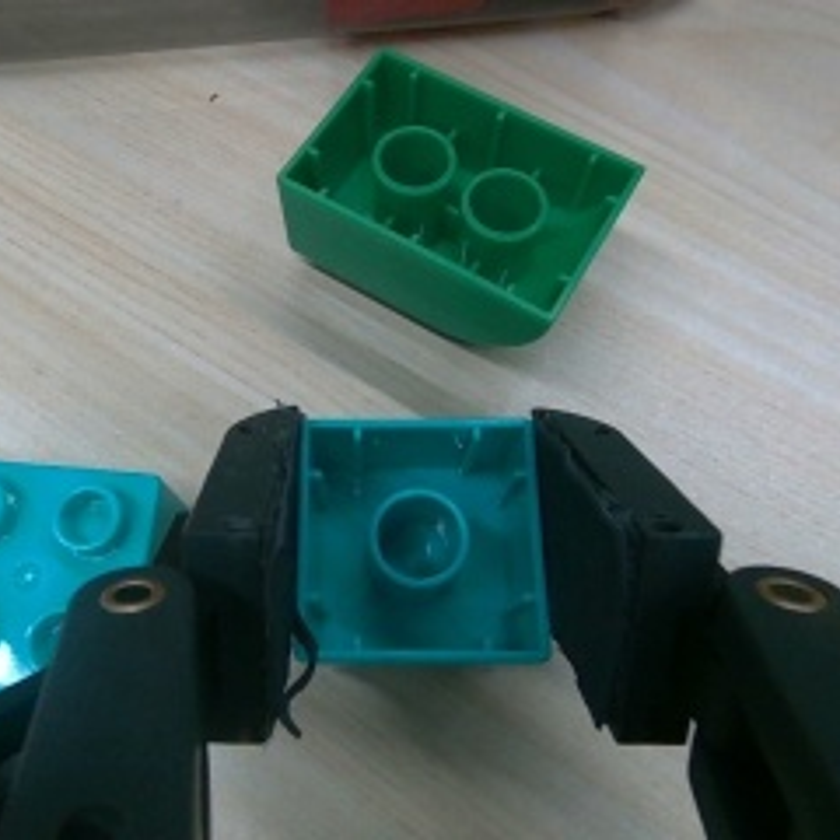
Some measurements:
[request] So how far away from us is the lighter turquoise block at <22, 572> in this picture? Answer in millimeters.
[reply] 102 millimeters
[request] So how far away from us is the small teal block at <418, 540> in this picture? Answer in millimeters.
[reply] 93 millimeters
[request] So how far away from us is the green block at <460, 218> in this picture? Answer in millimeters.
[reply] 118 millimeters
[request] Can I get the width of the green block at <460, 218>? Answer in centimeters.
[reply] 4.7 centimeters
